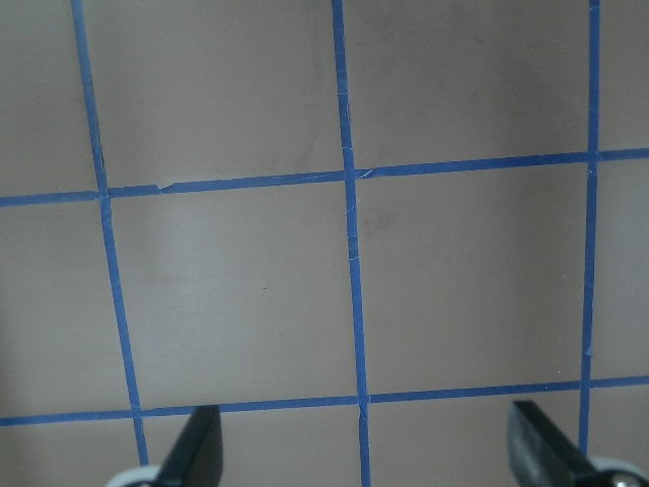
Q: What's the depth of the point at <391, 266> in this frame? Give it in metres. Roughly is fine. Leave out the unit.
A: 0.48
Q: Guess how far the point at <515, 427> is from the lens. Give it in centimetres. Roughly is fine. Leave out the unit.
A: 14
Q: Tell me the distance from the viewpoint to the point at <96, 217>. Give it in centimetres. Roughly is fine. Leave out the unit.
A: 47
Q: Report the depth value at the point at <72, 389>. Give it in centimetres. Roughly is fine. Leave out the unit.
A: 51
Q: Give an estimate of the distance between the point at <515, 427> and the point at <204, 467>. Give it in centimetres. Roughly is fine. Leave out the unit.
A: 9
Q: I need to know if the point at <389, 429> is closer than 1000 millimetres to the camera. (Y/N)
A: Y
